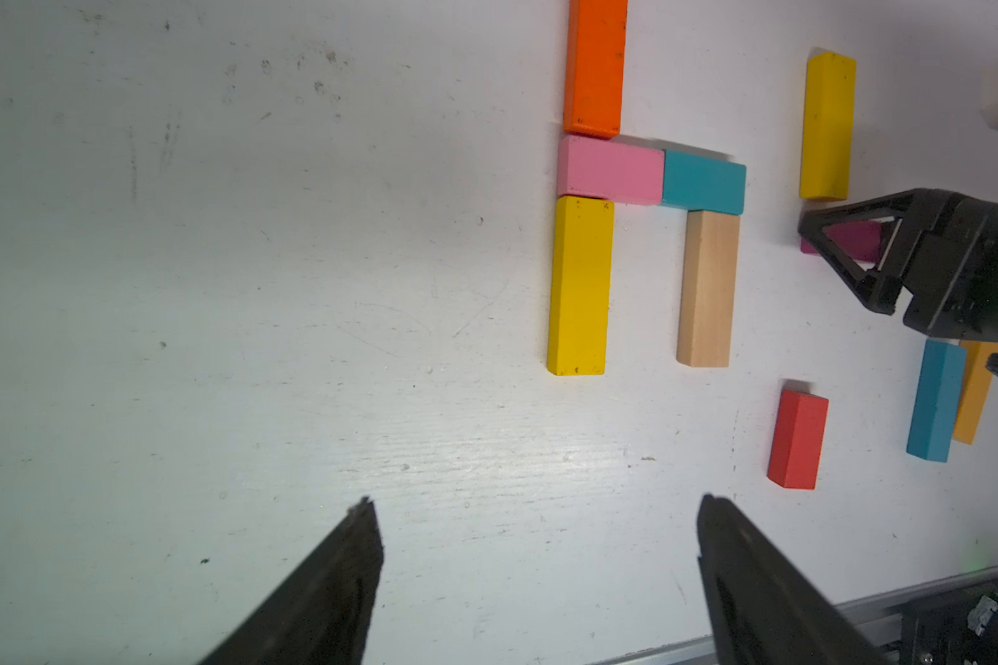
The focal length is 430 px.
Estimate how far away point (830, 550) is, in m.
0.323
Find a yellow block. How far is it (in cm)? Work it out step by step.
Position in the image: (585, 216)
Endpoints: (552, 285), (609, 288)
Span in pixels = √((609 − 552)² + (288 − 285)²) = 57 px
Physical span ≈ 3.1 cm
Depth = focal length × physical span / span in pixels = 430 × 3.1 / 57 = 23.4 cm
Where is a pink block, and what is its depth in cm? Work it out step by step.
Position in the image: (615, 171)
Endpoints: (558, 164), (663, 176)
Span in pixels = √((663 − 558)² + (176 − 164)²) = 106 px
Physical span ≈ 6.0 cm
Depth = focal length × physical span / span in pixels = 430 × 6.0 / 106 = 24.3 cm
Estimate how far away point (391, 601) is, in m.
0.217
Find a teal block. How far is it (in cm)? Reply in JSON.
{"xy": [704, 185], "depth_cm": 25.0}
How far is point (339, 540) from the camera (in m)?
0.080
